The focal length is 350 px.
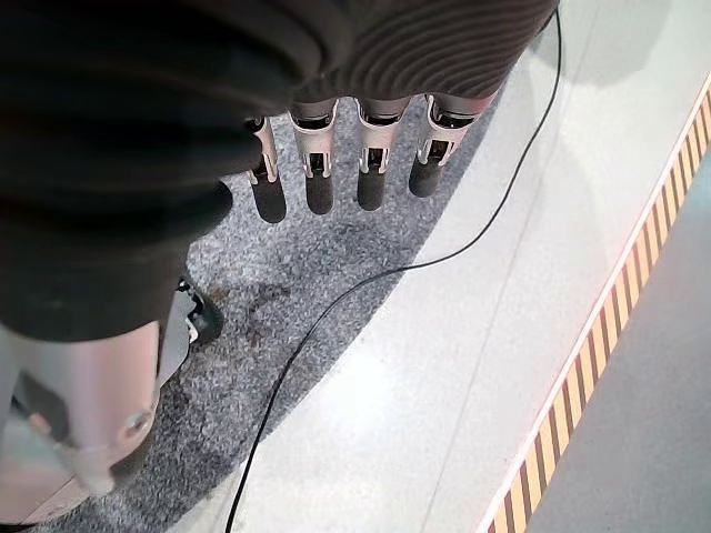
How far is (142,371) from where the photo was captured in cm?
7.3

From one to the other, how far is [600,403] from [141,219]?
0.926 meters

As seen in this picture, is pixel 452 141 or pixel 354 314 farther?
pixel 354 314

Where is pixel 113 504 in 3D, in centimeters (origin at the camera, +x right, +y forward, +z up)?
(-30.1, 47.3, -29.4)

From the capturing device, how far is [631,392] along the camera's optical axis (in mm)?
762

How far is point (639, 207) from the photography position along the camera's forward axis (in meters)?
0.832

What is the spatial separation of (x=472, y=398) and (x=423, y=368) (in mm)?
115

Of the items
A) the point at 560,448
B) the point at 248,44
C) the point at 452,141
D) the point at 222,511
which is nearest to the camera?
the point at 248,44

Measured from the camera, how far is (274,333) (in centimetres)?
54.8

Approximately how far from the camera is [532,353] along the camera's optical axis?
2.297ft

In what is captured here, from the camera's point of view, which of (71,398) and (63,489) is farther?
(63,489)

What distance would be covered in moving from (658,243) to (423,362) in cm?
67.9

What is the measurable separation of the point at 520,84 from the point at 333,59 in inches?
34.07

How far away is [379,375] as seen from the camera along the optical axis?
1.971ft

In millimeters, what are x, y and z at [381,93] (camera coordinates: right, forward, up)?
(12, 97, 52)

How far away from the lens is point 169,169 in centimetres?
5.4

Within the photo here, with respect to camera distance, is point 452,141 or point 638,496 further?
point 638,496

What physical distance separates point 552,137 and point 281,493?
87.9cm

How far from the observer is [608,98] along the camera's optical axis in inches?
32.94

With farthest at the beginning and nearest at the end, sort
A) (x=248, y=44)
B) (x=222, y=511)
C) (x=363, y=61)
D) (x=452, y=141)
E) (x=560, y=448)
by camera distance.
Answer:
(x=560, y=448) > (x=222, y=511) > (x=452, y=141) > (x=363, y=61) > (x=248, y=44)

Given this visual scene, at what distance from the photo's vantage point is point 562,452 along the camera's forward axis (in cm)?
69.7

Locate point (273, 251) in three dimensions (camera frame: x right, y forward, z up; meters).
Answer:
(-0.103, 0.555, 0.052)

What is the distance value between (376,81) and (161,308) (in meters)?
0.075
